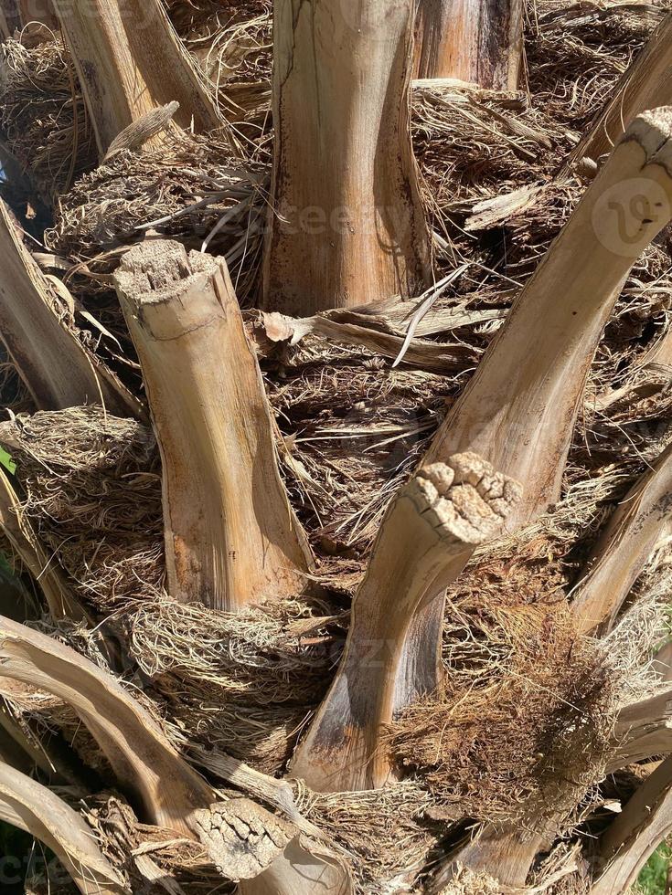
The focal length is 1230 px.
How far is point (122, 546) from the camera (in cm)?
79.9
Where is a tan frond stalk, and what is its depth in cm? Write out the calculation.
Pixel: (209, 433)
Edges: (165, 241), (250, 600)
Span in pixels = sqrt((250 - 165)^2 + (600 - 241)^2) = 369 px
True span: about 22.0 cm
Distance from the camera = focal length * true span / span in pixels = 1230 * 22.0 / 369 = 73.3 cm
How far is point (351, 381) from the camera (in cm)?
79.6
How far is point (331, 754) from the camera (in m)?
0.780
